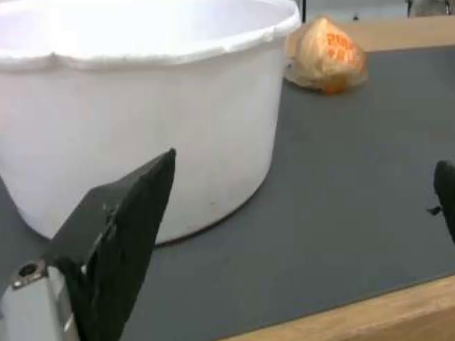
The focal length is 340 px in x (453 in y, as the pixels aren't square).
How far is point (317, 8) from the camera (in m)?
3.009
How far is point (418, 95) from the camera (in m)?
0.406
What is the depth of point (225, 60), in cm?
16.3
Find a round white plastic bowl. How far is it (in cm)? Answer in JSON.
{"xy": [81, 85], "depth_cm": 14.4}
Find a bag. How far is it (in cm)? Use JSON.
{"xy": [330, 64], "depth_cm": 38.3}
